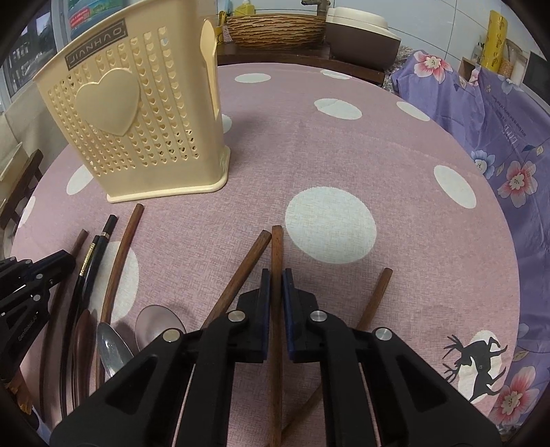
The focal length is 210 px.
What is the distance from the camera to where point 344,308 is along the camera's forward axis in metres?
0.118

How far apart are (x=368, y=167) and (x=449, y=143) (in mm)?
209

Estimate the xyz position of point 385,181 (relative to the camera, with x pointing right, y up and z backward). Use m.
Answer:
(0.105, 0.039, -0.180)

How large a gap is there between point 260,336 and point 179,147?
12.9 cm

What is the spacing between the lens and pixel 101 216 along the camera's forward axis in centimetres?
15.7

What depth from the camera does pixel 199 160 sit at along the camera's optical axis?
5.70 inches

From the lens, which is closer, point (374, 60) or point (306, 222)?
point (306, 222)

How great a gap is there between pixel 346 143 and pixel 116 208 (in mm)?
248

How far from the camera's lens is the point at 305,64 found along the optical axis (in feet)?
1.652

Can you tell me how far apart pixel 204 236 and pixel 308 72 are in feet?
1.357

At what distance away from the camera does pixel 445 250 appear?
13.8 centimetres

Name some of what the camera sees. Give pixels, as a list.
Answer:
- purple flowered cloth (498,137)
- woven basket (275,29)
- rice cooker (361,34)

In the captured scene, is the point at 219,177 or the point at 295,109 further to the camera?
the point at 295,109

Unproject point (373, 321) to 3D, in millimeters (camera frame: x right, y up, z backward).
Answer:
(62, -63, -112)

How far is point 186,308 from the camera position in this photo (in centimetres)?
11.7

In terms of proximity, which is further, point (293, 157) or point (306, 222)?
point (293, 157)

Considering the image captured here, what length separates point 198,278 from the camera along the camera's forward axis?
0.424 feet

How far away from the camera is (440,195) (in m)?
0.173
